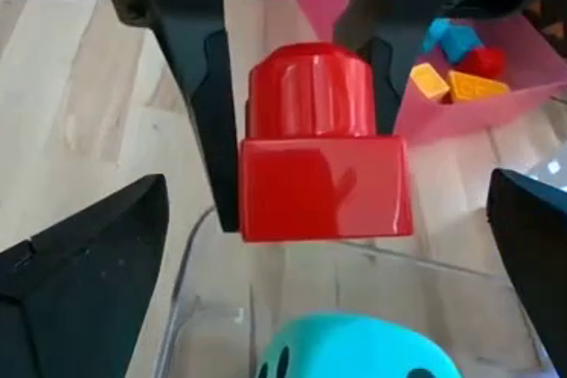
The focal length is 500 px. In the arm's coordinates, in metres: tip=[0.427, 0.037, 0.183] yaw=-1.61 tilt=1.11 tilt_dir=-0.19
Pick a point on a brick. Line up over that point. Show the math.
Brick: pixel (320, 150)
Where the gripper would land: (342, 201)
Gap right in the picture ≈ -0.011 m
Gap up in the picture ≈ -0.002 m
Picture right, in the arm's axes = (cos(yaw), sin(yaw)) = (cos(-1.61), sin(-1.61)) = (-0.039, -0.999)
Picture up, in the arm's axes = (-sin(yaw), cos(yaw)) = (0.999, -0.039)
Move = gap right × picture right + gap up × picture up = -0.011 × (-0.039, -0.999) + (-0.002) × (0.999, -0.039) = (-0.002, 0.011) m
Goal = tip + move = (0.427, 0.037) + (-0.002, 0.011) = (0.425, 0.048) m
Distance to move = √((-0.002)² + 0.011²) = 0.011 m
Lined up before moving (within 0.02 m)? 0.011 < 0.02, so yes
